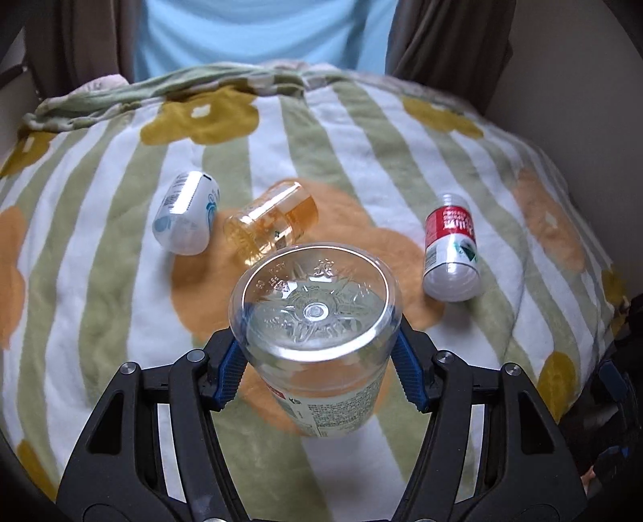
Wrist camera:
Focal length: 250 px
Check: the point at (343, 139) nearer than 18 cm to camera? Answer yes or no. No
Give me the depth of the point at (139, 237). In cm, please. Round it. The point at (139, 237) is at a depth of 23 cm.
Between the point at (343, 139) and the point at (308, 142), how far is it? In cm, please. Round it. The distance of the point at (308, 142) from the point at (343, 139) is about 6 cm.
i need the depth for the point at (525, 275)
In cm, please. Round it. The point at (525, 275) lies at roughly 28 cm from the camera.
Depth estimate for the point at (308, 142), please. In cm, please. Round it. The estimated depth of the point at (308, 142) from the camera is 39 cm.
What's the depth to the point at (405, 185)? In cm, please. Round it. From the lens, the point at (405, 185) is about 36 cm away.
